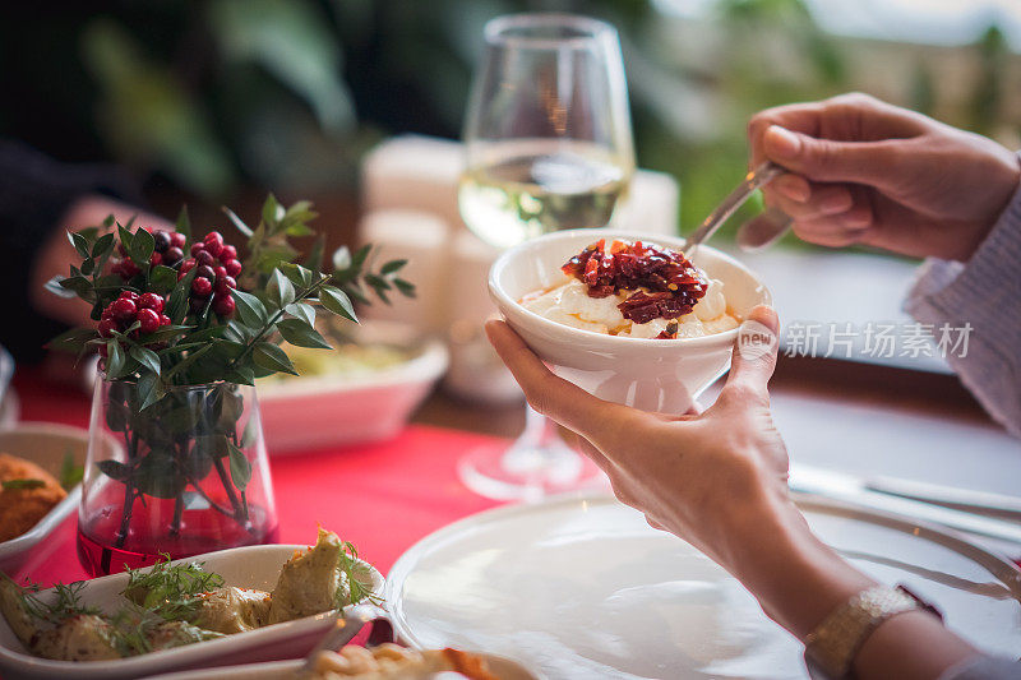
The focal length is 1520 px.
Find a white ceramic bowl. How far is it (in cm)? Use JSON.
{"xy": [619, 355], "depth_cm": 58.5}
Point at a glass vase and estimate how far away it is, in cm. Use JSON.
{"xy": [172, 476], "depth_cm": 60.5}
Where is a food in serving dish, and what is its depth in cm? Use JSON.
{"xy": [636, 292], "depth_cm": 60.7}
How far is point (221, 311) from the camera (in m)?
0.605
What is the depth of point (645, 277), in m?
0.613
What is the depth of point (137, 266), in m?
0.601
